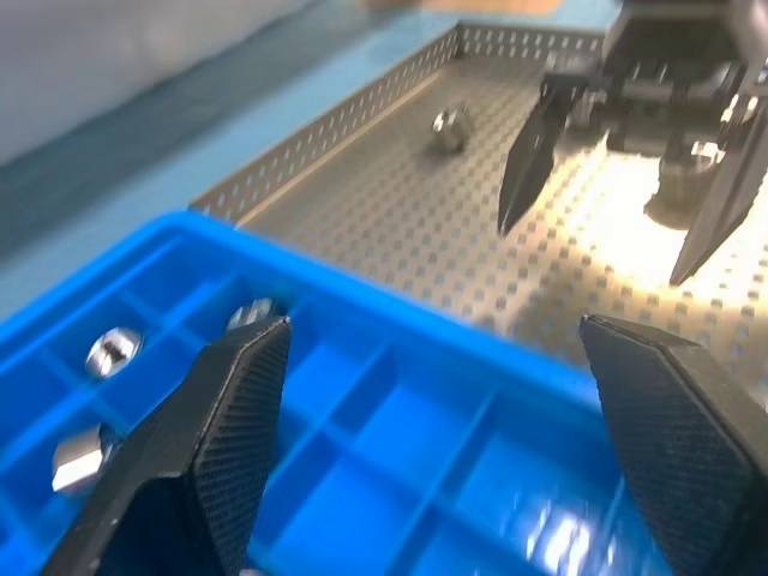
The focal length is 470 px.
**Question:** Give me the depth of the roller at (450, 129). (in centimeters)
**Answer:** around 40.3 cm

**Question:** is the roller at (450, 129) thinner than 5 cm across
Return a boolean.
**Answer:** true

